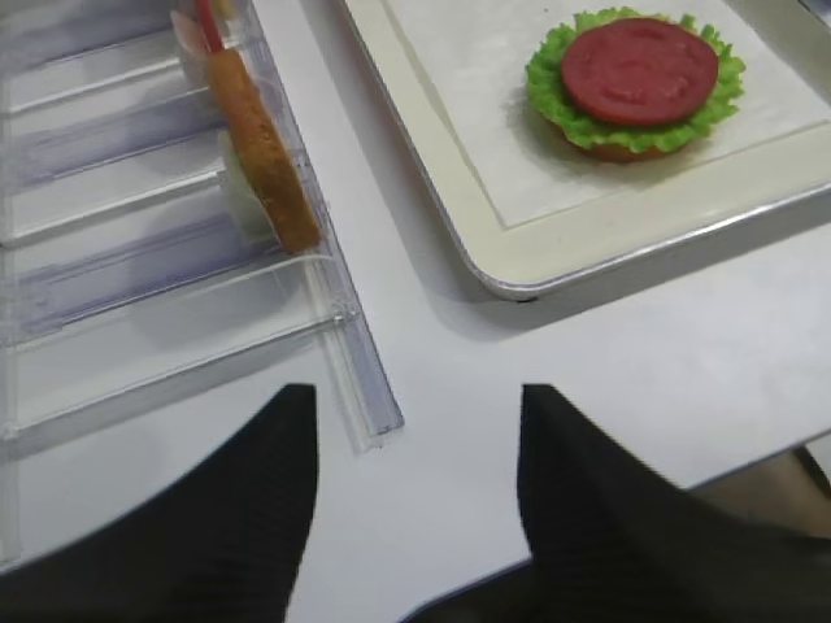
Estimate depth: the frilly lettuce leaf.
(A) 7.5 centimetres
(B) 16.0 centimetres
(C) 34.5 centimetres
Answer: (C) 34.5 centimetres
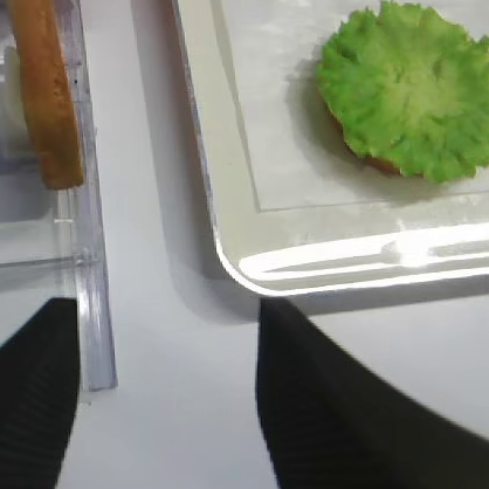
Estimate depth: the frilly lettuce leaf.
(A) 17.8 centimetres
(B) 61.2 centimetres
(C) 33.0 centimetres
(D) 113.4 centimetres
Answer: (C) 33.0 centimetres
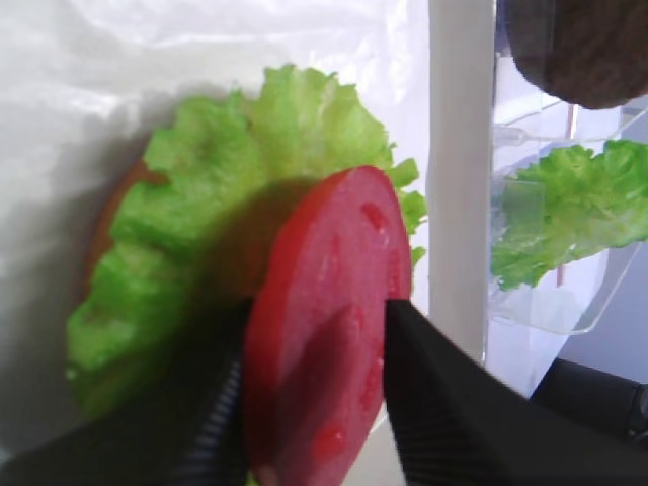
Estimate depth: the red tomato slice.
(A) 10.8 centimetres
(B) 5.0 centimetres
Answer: (A) 10.8 centimetres
